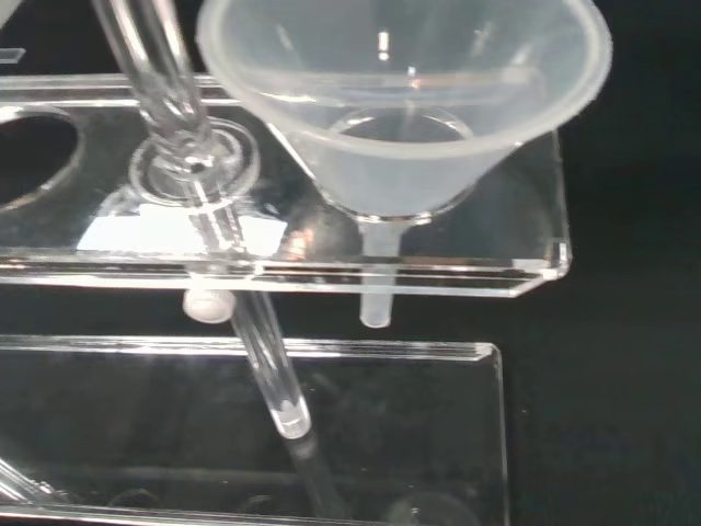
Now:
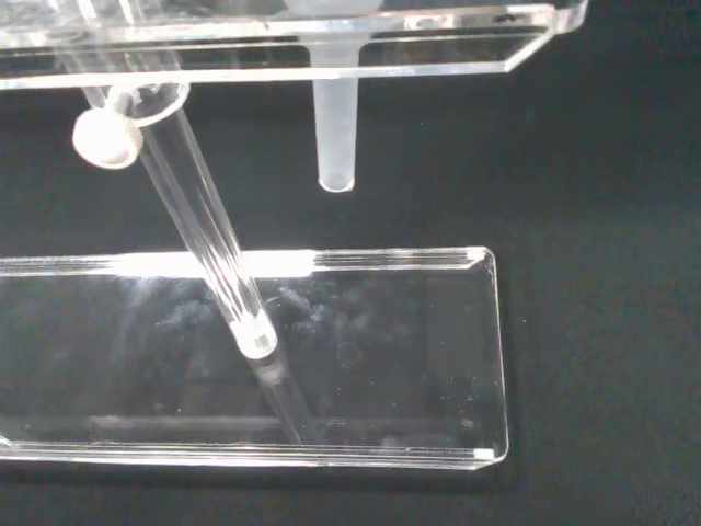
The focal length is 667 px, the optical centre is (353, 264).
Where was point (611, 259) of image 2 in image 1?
[601, 357]
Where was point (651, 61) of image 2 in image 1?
[641, 172]
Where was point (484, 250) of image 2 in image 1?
[491, 346]
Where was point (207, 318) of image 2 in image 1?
[249, 398]
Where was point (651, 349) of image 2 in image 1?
[632, 442]
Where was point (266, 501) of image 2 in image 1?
out of view
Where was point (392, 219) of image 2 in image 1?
[411, 311]
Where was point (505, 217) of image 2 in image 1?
[509, 314]
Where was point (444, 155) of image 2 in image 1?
hidden
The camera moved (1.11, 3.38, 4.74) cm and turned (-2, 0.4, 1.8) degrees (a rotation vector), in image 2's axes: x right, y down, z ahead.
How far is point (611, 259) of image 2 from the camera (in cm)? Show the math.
Same point in image 1: (601, 357)
Lens distortion: small
With the camera's turn undone = (601, 357) rotated by (2, -0.4, -1.8) degrees = (597, 325)
Disparity in y = 325 − 259 = 66 px
Pixels from centre = 325 − 264 = 61 px
Depth = (focal length × move down − pixels from centre × move ahead) / disparity = (667 × 3.38 − 61 × 4.74) / 66 = (2254.46 − 289.14) / 66 = 1965.32 / 66 = 29.8 cm
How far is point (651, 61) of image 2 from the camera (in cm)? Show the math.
Same point in image 1: (641, 172)
Lens distortion: small
With the camera's turn undone = (641, 172) rotated by (2, -0.4, -1.8) degrees = (634, 139)
Disparity in y = 139 − 61 = 78 px
Pixels from centre = 139 − 264 = -125 px
Depth = (focal length × move down − pixels from centre × move ahead) / disparity = (667 × 3.38 − (-125) × 4.74) / 78 = (2254.46 − (-592.5)) / 78 = 2846.96 / 78 = 36.5 cm
